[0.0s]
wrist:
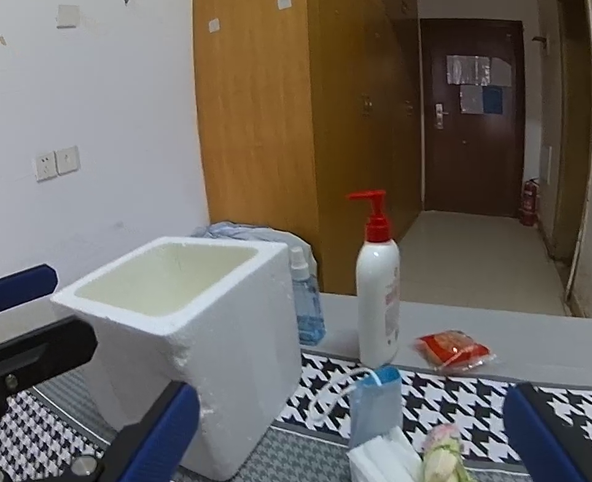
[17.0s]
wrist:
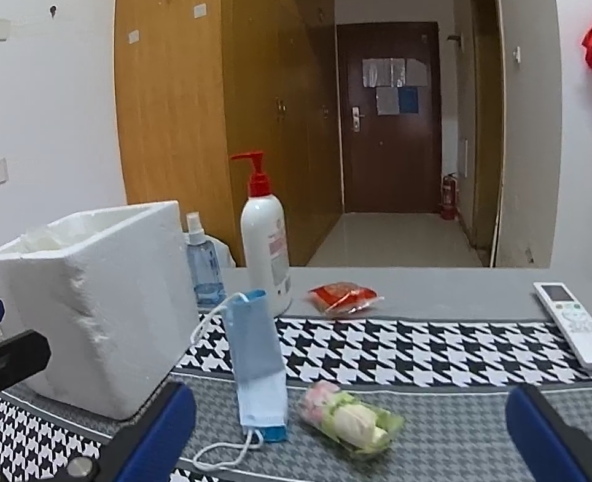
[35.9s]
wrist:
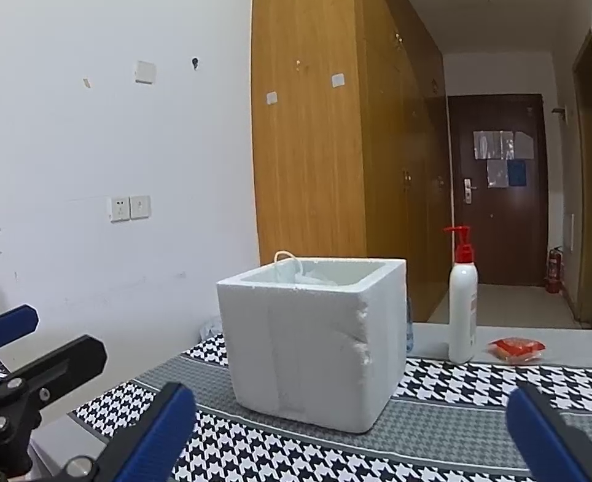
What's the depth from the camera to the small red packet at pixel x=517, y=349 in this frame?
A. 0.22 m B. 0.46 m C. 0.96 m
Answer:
B.
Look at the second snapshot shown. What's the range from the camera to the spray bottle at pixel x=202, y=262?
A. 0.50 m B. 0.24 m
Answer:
A.
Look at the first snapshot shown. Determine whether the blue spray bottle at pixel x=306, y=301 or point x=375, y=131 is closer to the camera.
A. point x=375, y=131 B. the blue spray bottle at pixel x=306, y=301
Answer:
B.
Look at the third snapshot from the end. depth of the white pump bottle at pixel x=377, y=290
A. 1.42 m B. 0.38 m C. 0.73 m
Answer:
B.
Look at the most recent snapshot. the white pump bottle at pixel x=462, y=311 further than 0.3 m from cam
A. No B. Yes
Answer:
B.
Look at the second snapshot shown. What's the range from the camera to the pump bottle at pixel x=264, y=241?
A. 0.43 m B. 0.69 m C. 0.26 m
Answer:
A.
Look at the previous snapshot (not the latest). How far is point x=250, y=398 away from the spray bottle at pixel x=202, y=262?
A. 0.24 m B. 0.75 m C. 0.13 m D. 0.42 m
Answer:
A.
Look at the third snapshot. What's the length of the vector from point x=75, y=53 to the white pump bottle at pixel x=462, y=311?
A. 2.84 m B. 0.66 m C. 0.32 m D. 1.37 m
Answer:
D.
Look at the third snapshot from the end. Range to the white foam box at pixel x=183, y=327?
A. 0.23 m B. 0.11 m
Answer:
A.
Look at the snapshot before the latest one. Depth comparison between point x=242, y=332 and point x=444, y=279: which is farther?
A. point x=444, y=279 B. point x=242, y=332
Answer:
A.
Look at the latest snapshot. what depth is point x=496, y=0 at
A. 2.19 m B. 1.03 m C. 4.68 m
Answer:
A.
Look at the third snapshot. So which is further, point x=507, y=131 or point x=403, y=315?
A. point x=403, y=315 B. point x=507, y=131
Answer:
B.
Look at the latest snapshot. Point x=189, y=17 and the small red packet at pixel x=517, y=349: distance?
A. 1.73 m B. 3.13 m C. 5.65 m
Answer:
A.
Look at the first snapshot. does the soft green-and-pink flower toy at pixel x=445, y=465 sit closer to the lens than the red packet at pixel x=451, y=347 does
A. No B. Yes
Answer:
B.
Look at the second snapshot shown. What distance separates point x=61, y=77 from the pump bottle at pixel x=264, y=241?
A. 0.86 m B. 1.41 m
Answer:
B.
